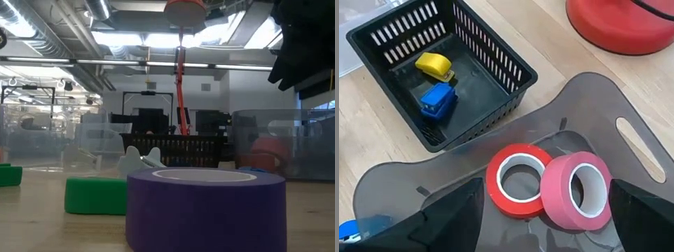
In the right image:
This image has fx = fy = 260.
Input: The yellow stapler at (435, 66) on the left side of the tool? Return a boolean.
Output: True
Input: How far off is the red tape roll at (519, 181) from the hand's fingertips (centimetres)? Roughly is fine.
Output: It measures 14 cm.
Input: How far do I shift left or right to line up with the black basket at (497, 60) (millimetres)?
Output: Looks like 38 mm left.
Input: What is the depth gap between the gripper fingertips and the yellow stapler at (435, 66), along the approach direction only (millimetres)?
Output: 186 mm ahead.
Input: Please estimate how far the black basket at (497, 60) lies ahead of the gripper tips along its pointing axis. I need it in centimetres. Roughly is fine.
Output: That'd be 18 cm.
